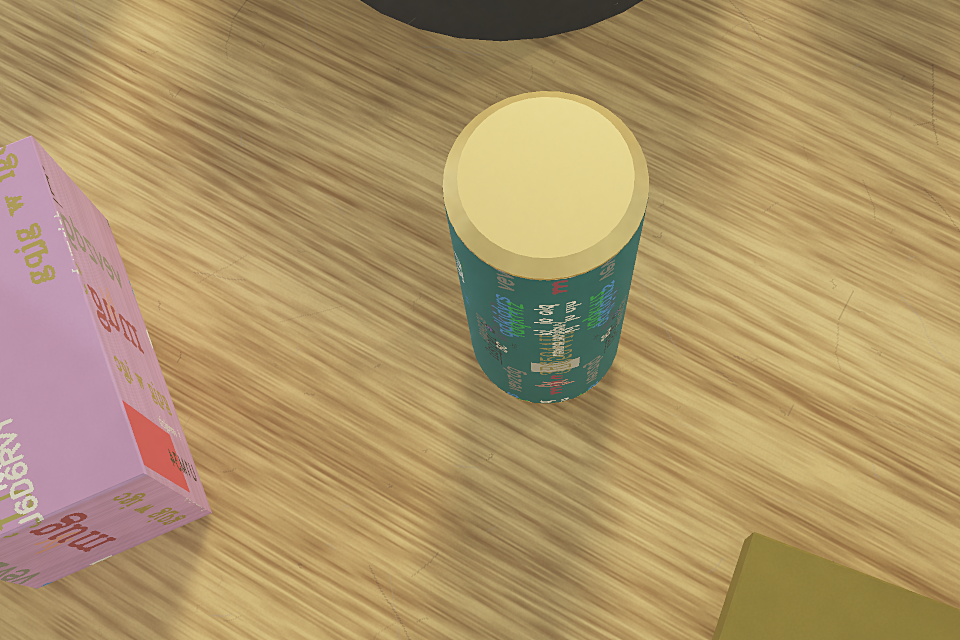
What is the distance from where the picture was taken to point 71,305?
35.8cm

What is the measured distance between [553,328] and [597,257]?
0.142ft

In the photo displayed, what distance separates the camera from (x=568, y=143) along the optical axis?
0.298 meters

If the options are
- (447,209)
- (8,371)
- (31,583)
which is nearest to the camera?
(447,209)

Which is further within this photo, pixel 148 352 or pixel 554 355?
pixel 148 352

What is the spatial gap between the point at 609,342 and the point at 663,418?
0.172ft

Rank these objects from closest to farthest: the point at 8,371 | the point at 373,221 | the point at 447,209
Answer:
the point at 447,209, the point at 8,371, the point at 373,221

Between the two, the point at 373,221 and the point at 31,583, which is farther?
the point at 373,221

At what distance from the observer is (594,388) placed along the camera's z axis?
1.361 feet

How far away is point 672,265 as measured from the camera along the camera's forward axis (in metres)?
0.428

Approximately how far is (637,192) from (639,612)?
0.162 m

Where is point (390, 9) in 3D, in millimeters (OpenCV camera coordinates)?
(-36, -123, 461)

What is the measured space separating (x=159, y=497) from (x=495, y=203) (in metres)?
0.153

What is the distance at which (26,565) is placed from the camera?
1.220 ft

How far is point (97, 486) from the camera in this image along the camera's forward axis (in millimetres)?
340

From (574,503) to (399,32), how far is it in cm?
20.0

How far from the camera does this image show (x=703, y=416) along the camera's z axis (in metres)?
0.410

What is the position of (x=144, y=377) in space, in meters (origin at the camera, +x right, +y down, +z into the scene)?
(-0.113, 0.019, 0.392)

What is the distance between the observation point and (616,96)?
1.480ft

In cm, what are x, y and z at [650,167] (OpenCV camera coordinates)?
(6.5, -5.8, 44.1)

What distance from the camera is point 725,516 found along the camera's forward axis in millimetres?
398

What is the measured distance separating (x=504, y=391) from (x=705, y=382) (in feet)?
0.235

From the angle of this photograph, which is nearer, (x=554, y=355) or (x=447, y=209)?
(x=447, y=209)
